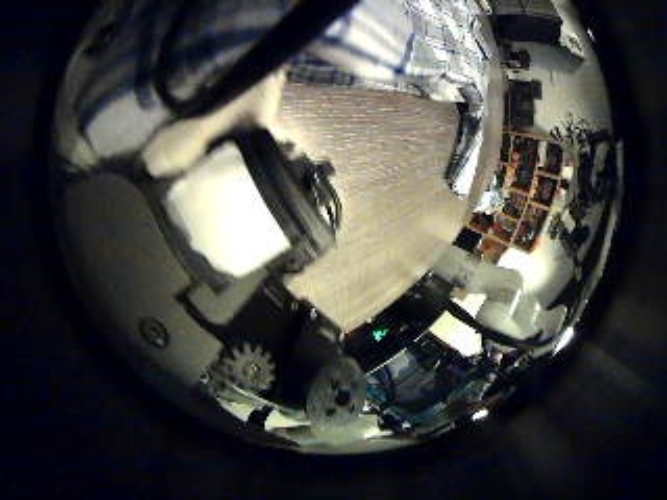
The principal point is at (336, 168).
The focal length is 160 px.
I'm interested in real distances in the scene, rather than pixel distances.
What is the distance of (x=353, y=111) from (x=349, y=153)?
0.023 m

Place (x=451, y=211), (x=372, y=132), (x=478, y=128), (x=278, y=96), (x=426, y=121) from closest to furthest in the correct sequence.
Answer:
(x=278, y=96)
(x=372, y=132)
(x=426, y=121)
(x=478, y=128)
(x=451, y=211)

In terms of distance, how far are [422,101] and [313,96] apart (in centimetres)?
9.1

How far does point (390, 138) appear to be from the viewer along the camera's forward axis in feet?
0.328

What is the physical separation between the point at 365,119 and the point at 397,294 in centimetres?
25.3

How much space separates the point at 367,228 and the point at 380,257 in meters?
0.046

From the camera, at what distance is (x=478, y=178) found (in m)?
0.270

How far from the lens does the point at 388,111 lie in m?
0.094

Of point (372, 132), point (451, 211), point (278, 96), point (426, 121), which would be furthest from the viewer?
point (451, 211)

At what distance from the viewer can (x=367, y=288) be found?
0.135 m

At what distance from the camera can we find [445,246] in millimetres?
245

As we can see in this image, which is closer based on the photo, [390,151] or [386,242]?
[390,151]

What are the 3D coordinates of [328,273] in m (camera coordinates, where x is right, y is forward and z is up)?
(-0.006, 0.101, -0.076)

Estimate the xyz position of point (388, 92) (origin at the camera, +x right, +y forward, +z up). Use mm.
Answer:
(34, 91, 48)

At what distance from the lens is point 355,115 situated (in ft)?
0.272

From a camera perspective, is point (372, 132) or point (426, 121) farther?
point (426, 121)

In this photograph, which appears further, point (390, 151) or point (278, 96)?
point (390, 151)

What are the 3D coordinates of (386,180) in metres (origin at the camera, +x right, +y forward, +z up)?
(0.035, 0.107, -0.008)

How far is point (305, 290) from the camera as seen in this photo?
0.310ft

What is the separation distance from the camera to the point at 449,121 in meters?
0.141

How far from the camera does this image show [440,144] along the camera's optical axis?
139 millimetres

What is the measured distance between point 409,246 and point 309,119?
0.548 feet

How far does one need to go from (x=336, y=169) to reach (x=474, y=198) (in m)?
0.390
